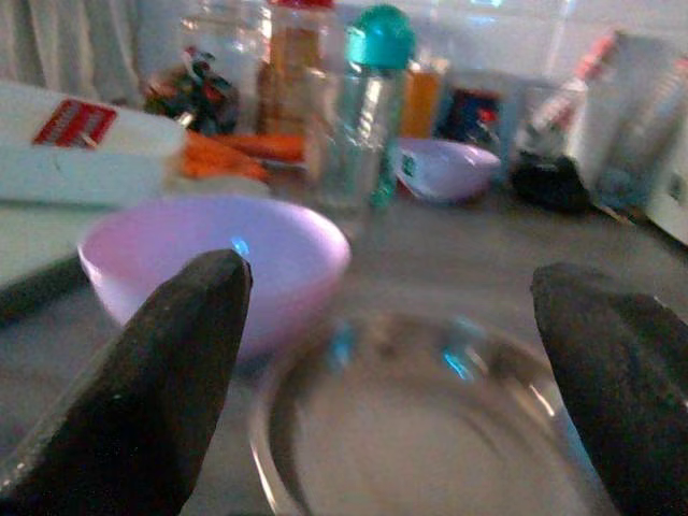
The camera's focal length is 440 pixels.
closer one (the surface at (626,345), the surface at (347,131)) ... the surface at (626,345)
the surface at (76,155) depth from viewpoint ... 34.2 cm
larger camera distance the surface at (672,209) or the surface at (570,144) ... the surface at (570,144)
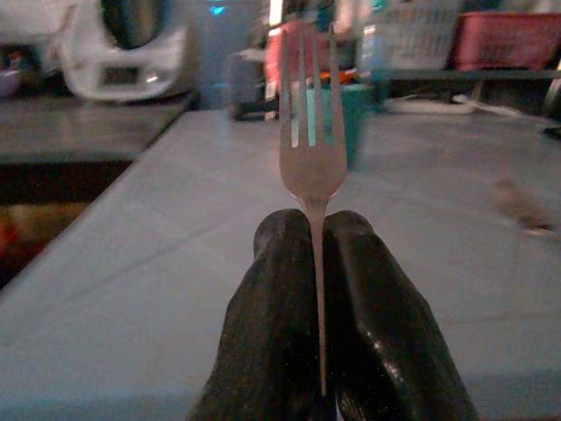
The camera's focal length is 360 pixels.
closer one (the surface at (519,230), the fork located at (313,167)) ... the fork located at (313,167)
the surface at (121,210) depth from viewpoint ... 31.7 cm
larger camera distance the surface at (517,365) or the surface at (408,282) ... the surface at (517,365)
